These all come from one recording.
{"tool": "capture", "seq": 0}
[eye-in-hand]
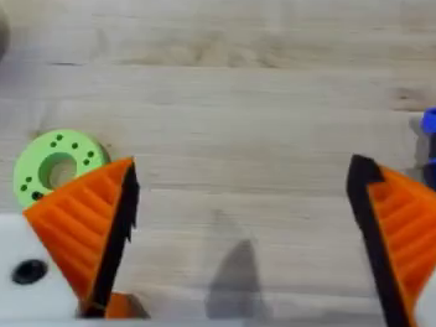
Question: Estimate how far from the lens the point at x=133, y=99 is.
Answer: 477 millimetres.

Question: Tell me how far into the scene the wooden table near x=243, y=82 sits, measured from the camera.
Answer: 470 millimetres.

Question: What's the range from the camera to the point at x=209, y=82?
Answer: 474 millimetres.

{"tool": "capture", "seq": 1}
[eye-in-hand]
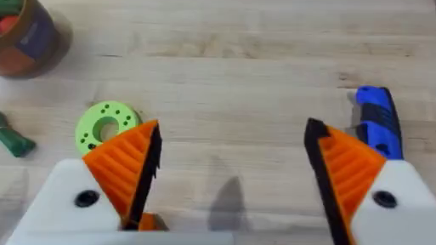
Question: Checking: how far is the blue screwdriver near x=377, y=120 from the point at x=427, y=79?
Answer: 124 millimetres.

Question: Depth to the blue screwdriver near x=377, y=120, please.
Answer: 387 millimetres.

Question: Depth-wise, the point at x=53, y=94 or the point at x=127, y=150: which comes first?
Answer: The point at x=127, y=150.

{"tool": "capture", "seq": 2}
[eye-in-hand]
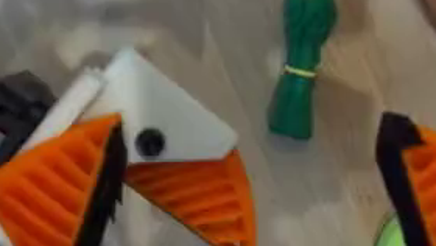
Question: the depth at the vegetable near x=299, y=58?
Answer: 354 millimetres.

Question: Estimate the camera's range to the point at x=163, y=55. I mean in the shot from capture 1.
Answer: 490 millimetres.

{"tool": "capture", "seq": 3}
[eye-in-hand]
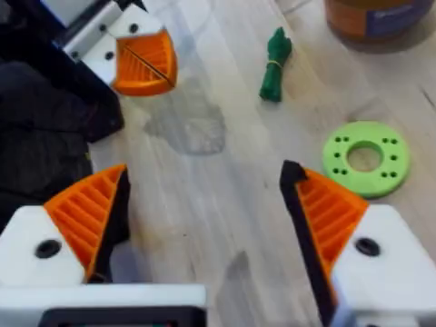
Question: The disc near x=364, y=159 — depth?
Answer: 393 millimetres.

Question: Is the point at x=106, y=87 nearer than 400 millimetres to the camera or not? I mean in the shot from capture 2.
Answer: Yes.

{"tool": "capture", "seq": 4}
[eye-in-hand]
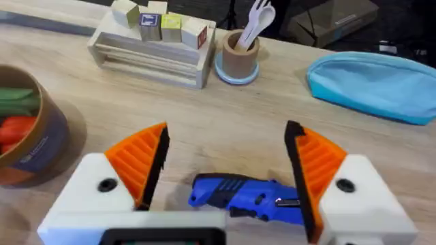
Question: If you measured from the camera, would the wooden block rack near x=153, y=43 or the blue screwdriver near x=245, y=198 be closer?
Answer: The blue screwdriver.

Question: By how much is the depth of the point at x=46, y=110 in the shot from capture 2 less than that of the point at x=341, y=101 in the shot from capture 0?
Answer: 250 millimetres.

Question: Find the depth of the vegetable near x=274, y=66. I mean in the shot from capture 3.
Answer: 445 millimetres.

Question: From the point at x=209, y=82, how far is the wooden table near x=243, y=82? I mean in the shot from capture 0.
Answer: 35 millimetres.

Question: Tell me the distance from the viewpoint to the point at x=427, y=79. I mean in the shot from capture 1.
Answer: 435 millimetres.

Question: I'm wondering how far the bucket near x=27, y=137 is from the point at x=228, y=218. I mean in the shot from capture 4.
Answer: 253 millimetres.

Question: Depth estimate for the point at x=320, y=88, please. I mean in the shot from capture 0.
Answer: 459 millimetres.

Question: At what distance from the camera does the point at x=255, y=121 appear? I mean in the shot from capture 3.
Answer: 454 millimetres.

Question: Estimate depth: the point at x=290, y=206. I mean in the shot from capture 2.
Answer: 396 millimetres.

